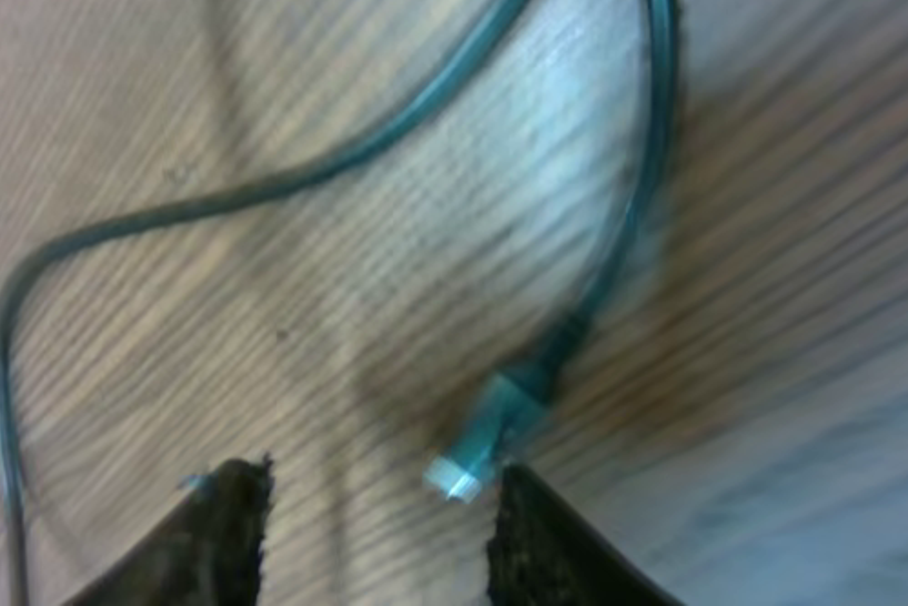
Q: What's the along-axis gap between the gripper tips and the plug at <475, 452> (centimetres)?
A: 1.8 cm
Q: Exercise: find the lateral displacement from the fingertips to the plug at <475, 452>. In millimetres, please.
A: right 17 mm
